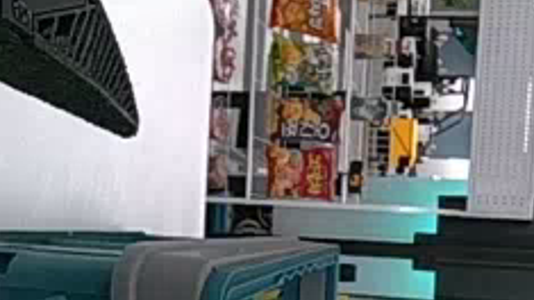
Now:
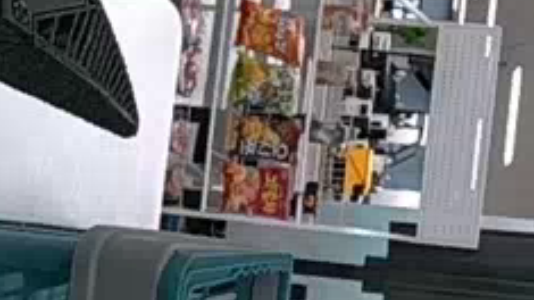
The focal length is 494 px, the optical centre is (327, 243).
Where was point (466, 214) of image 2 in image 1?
[520, 186]
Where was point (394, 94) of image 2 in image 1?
[436, 60]
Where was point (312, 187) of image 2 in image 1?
[356, 166]
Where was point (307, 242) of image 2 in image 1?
[355, 222]
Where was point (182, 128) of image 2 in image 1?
[223, 115]
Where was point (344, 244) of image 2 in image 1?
[391, 222]
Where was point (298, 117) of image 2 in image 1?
[338, 93]
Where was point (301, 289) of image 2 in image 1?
[350, 269]
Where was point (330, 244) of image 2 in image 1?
[378, 223]
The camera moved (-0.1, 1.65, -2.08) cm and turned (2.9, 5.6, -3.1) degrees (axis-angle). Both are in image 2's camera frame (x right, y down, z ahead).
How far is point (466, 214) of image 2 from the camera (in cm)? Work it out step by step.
Same point in image 1: (520, 186)
Lens distortion: small
Corrected for the turn = (520, 186) rotated by (-2.9, -5.6, 3.1) degrees = (468, 221)
Shift in y = 221 - 214 = 7 px, too small to triangulate
Depth by eye ≈ 153.9 cm
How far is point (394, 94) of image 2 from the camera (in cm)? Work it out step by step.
Same point in image 1: (436, 60)
Lens distortion: small
Corrected for the turn = (436, 60) rotated by (-2.9, -5.6, 3.1) degrees = (394, 95)
Shift in y = 95 - 94 = 1 px, too small to triangulate
Depth by eye ≈ 579.5 cm
